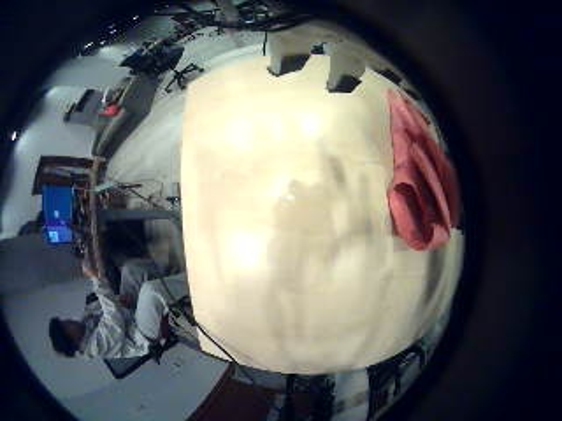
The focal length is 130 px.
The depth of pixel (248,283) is 8.4 in.
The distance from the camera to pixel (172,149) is 49.9 in.
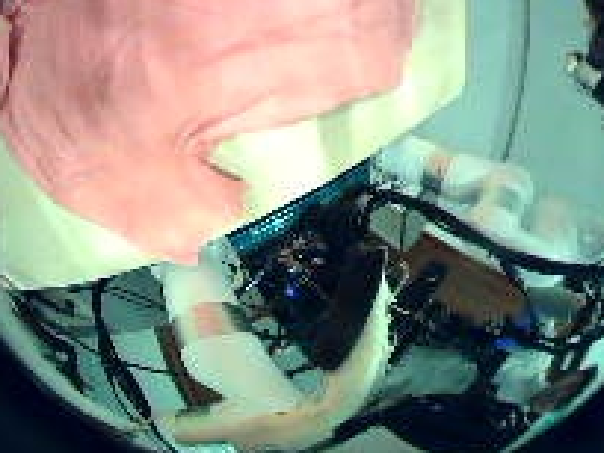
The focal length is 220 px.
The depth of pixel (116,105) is 6.1 in.
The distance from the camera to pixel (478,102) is 31.8 in.
